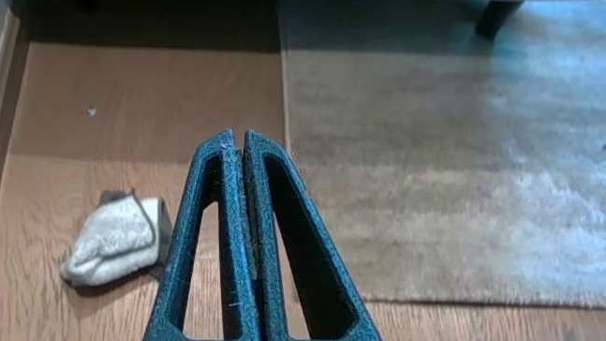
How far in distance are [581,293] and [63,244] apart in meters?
0.663

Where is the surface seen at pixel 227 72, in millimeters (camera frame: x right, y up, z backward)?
(-119, 149, -935)

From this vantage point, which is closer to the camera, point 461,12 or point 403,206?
point 403,206

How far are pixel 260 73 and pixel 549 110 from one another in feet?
1.418

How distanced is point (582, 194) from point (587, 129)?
11.6 cm

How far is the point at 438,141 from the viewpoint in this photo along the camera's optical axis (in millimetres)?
929

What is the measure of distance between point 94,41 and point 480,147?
596 millimetres

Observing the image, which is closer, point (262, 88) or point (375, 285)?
point (375, 285)

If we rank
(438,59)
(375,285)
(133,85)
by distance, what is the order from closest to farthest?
(375,285)
(133,85)
(438,59)

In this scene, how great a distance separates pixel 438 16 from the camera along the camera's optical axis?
1058mm

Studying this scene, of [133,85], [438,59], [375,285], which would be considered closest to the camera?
[375,285]

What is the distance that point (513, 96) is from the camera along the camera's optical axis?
3.276 ft

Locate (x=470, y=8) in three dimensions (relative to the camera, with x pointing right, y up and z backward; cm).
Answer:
(26.5, 26.4, -108.0)

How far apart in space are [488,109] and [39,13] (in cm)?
70.5

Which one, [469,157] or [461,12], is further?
[461,12]

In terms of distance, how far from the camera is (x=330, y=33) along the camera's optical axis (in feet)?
3.273

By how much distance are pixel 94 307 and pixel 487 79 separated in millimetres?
677

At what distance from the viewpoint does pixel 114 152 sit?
82.9 centimetres

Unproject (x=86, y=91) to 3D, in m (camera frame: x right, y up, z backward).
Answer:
(-0.321, 0.118, -0.871)

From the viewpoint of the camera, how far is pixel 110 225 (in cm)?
69.9

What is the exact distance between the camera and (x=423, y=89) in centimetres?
97.3

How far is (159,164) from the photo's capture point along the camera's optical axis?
83.5 centimetres

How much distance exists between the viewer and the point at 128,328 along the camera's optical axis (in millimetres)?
714
